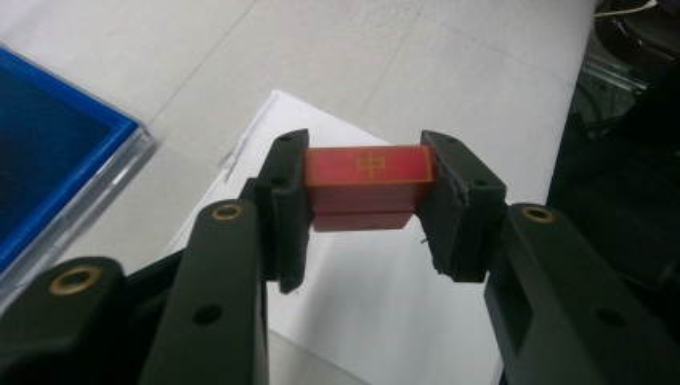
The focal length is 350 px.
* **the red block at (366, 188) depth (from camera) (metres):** 0.097
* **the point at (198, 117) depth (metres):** 0.179
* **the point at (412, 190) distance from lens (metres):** 0.100
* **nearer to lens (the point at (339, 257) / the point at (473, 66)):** point at (339, 257)
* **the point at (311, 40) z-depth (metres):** 0.206
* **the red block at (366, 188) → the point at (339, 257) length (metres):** 0.070
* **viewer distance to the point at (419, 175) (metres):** 0.098
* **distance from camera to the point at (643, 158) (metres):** 0.254
